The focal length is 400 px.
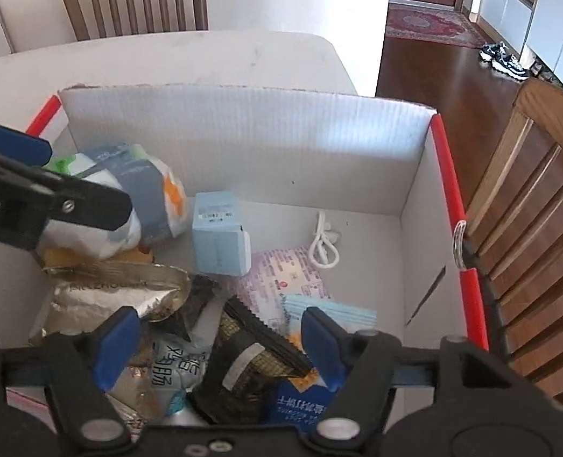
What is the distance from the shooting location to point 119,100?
0.265m

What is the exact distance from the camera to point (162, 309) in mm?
212

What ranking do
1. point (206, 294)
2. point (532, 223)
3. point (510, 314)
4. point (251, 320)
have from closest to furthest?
point (251, 320)
point (206, 294)
point (532, 223)
point (510, 314)

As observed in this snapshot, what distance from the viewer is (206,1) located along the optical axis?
1.078 metres

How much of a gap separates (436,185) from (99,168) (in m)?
0.211

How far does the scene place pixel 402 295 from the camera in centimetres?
28.7

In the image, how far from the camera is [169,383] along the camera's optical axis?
0.224 meters

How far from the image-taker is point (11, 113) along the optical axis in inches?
16.81

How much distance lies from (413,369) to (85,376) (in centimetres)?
7.1

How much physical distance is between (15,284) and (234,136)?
7.45 inches

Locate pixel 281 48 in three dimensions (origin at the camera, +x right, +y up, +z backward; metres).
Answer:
(0.006, 0.244, -0.508)

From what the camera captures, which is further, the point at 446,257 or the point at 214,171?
the point at 214,171

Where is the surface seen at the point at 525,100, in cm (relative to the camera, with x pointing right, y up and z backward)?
(37.5, 18.6, -50.6)

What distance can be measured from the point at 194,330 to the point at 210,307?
0.022m

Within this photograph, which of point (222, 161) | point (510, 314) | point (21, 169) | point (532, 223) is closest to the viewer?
point (21, 169)

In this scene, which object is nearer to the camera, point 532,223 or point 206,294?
point 206,294

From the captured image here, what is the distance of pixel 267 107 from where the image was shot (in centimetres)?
26.3

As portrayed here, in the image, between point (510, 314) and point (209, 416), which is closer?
point (209, 416)

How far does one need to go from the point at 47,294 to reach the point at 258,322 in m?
0.183

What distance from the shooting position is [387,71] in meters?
1.902

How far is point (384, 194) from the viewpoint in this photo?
31.3 centimetres

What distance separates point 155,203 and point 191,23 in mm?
1049

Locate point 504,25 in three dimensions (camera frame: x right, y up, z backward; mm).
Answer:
(1508, 1289, -2093)
